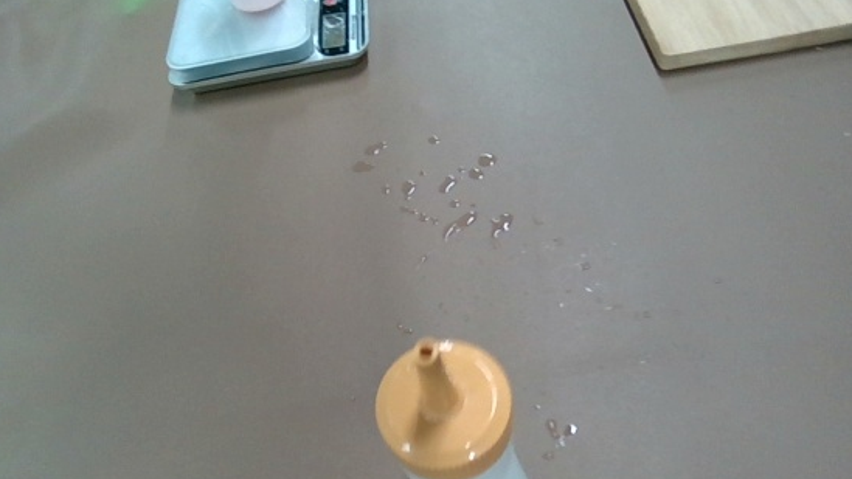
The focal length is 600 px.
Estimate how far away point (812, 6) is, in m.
0.518
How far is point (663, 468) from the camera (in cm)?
36.0
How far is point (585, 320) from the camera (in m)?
0.417
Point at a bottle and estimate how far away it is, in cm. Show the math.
Location: (443, 399)
Edges: (399, 460), (510, 438)
Size in pixels = √((510 − 399)² + (460 − 438)²) = 113 px
Physical size ≈ 4.3 cm
Depth = focal length × physical size ÷ size in pixels = 600 × 4.3 ÷ 113 = 22.8 cm
